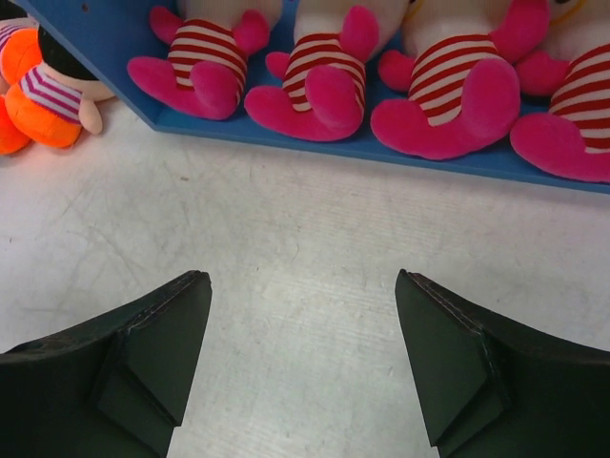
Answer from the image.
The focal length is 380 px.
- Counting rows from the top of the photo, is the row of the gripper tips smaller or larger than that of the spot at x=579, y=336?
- Smaller
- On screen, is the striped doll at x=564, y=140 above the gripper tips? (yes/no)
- Yes
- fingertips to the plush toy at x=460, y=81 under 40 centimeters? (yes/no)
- Yes
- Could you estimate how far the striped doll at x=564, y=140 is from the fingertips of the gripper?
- About 21.9 centimeters
